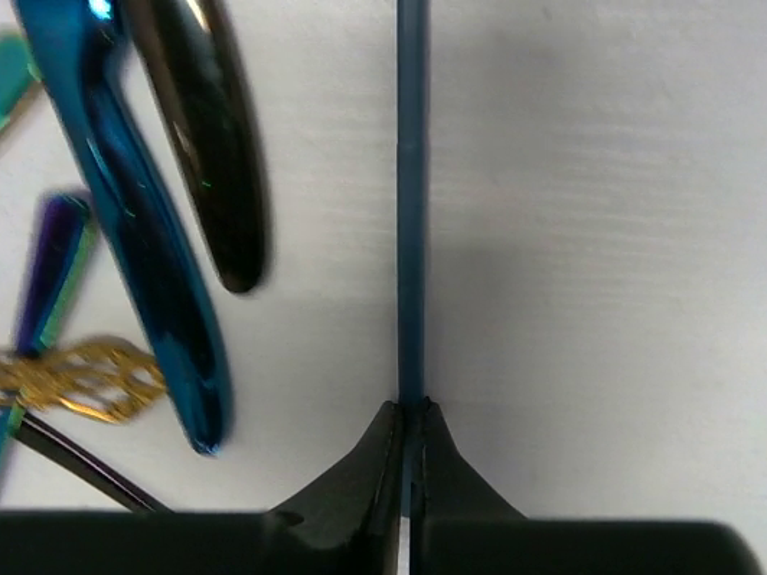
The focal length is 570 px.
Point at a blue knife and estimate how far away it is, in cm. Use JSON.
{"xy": [134, 231], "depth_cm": 12.7}
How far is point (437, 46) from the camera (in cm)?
10.5
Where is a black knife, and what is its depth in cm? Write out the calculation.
Location: (206, 144)
Endpoints: (174, 149), (256, 124)
Span in the image = √((256 - 174)² + (149 - 124)²) = 86 px
True span ≈ 1.8 cm
Distance = focal length × true span / span in the image = 570 × 1.8 / 86 = 11.9 cm
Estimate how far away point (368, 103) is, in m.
0.111
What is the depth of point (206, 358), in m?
0.144
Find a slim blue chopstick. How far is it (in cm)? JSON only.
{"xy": [411, 202], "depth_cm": 12.0}
